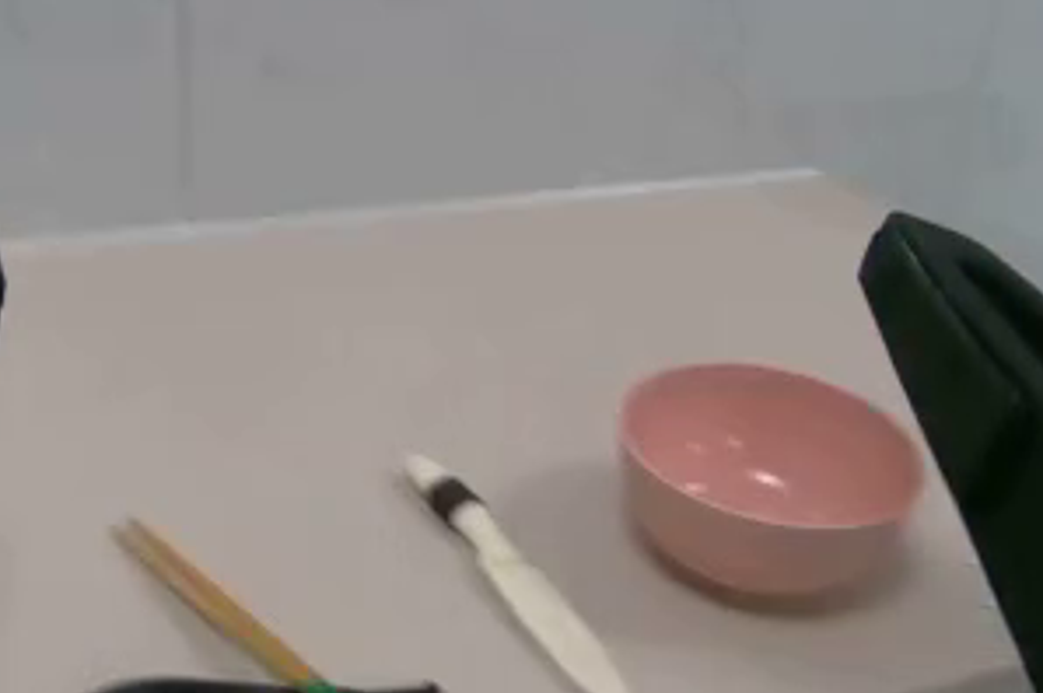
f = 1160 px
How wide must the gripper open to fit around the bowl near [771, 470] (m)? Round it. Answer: Just about 0.14 m.
